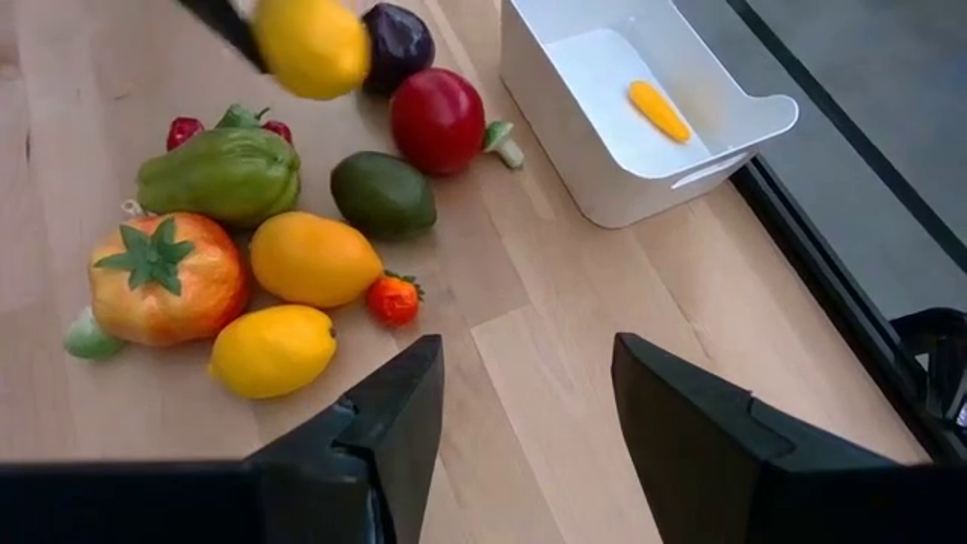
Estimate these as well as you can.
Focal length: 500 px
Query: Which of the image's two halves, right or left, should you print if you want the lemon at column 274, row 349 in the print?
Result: left
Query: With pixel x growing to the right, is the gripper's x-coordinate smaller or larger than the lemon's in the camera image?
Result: larger
